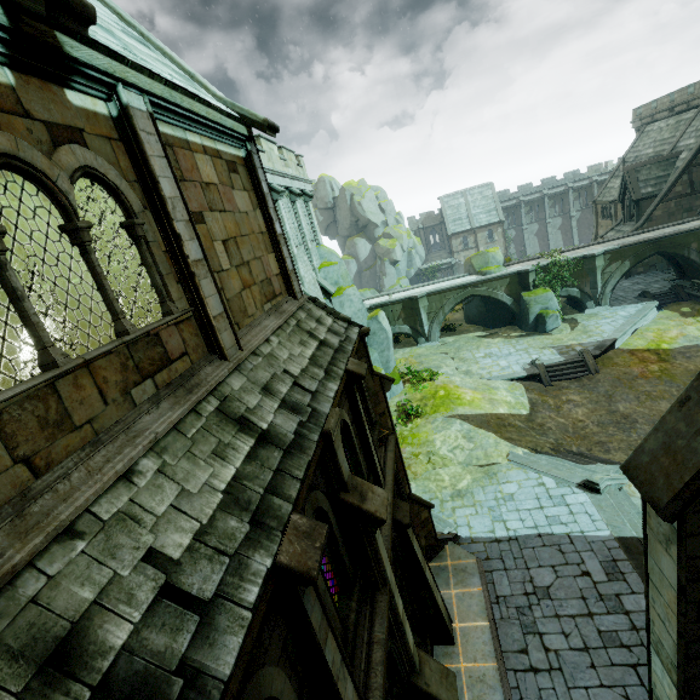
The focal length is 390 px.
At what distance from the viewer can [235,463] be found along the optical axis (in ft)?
15.1

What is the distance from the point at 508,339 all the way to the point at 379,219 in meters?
38.9

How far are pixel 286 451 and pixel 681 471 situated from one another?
531 centimetres

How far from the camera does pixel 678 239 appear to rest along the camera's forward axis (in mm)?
30585

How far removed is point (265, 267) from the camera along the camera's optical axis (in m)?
8.86

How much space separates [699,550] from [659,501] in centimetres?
93

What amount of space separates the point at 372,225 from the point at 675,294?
139 ft

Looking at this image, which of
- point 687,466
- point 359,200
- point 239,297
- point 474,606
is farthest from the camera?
point 359,200

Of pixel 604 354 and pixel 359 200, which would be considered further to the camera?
pixel 359 200

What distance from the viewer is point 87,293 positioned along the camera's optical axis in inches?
169

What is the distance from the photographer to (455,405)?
75.1ft

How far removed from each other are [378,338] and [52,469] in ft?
75.1

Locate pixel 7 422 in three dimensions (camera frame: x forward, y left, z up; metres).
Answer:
(3.03, 2.68, -0.56)

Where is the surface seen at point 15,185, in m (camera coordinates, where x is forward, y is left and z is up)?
(3.68, 3.16, 1.55)

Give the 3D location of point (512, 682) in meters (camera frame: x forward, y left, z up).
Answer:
(10.16, -4.32, -8.83)

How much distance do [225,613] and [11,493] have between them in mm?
1920

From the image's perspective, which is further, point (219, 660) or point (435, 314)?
point (435, 314)

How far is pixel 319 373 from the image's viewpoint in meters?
7.60

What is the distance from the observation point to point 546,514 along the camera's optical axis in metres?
14.9

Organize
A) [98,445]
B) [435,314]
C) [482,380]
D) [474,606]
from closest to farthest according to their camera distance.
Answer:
[98,445]
[474,606]
[482,380]
[435,314]

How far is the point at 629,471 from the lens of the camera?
5977mm

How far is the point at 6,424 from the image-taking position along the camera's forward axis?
3.02 m

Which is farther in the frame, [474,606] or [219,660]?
[474,606]
